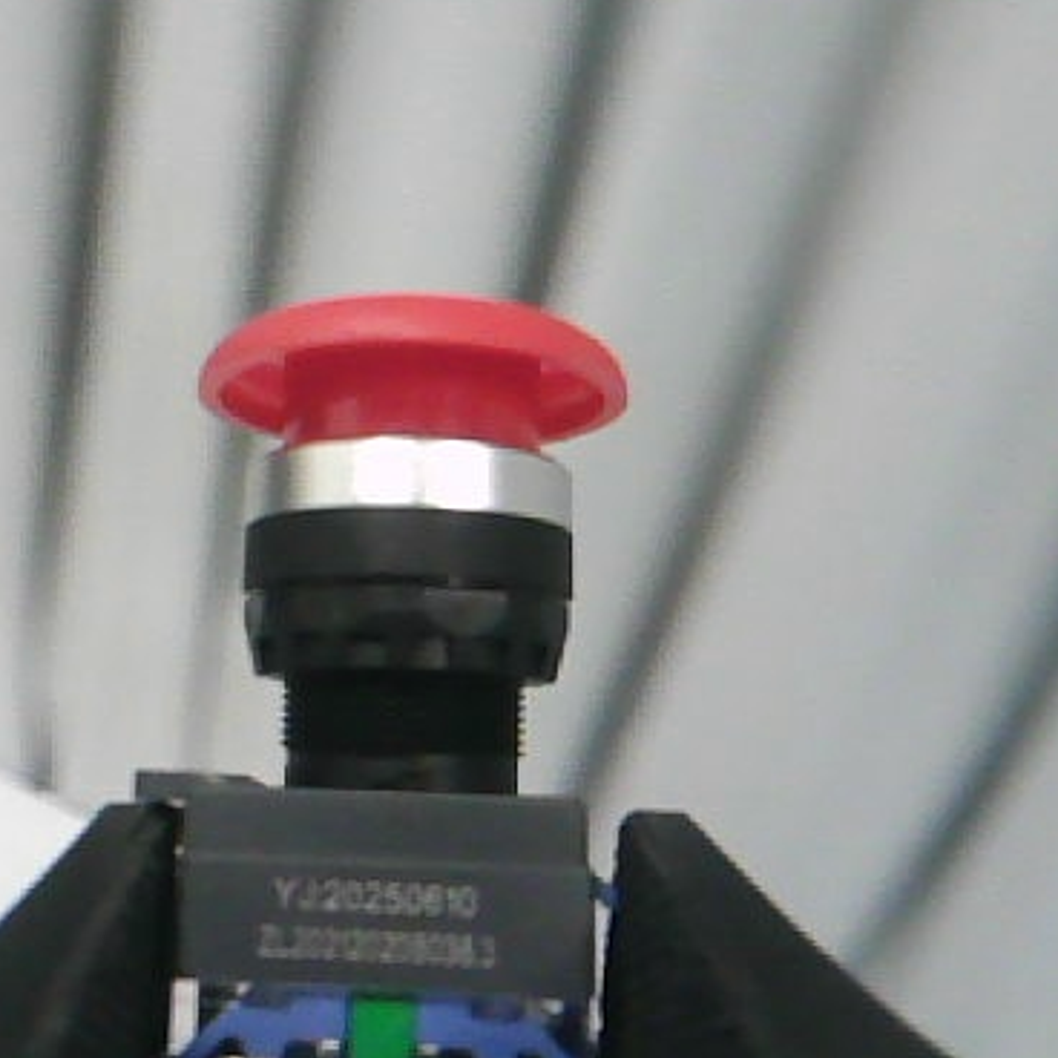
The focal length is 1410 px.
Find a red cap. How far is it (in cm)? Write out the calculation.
Location: (501, 372)
Edges: (205, 365), (622, 375)
Size in the image = √((622 - 205)² + (375 - 365)²) = 417 px
Actual size ≈ 3.7 cm
Depth = focal length · actual size / size in the image = 1410 · 3.7 / 417 = 12.5 cm
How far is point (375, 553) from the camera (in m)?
0.113
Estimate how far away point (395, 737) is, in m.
0.115
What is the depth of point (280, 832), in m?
0.111
